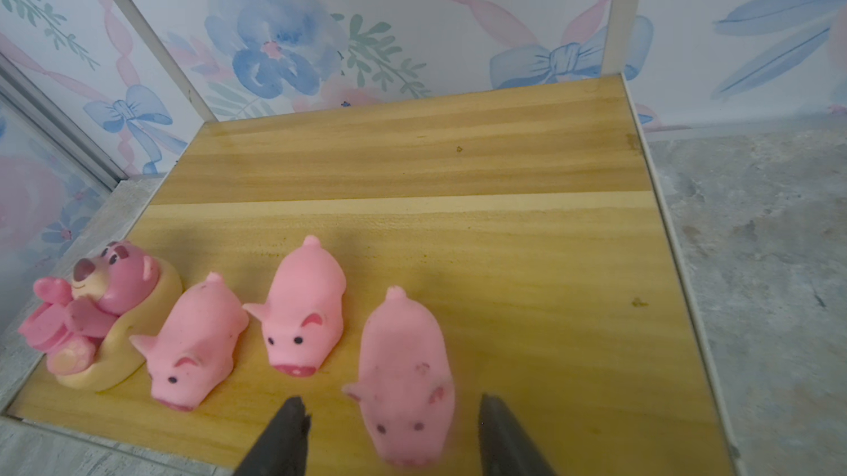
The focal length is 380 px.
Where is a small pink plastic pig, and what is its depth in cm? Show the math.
Pixel: (404, 388)
Endpoints: (359, 362), (454, 395)
Apparent size = sqrt((454 - 359)**2 + (395 - 362)**2) = 101 px
Physical size ~ 3.1 cm
Depth = focal length * physical size / apparent size = 380 * 3.1 / 101 = 11.7 cm
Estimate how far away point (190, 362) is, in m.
0.143
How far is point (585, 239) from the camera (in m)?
0.155
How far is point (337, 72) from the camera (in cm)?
42.6
